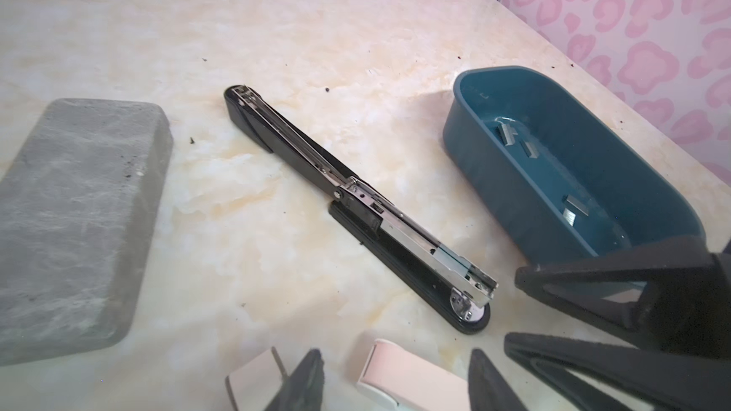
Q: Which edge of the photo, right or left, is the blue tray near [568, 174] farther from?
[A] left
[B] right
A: A
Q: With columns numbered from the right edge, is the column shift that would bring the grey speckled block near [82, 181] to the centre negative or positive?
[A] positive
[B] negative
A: B
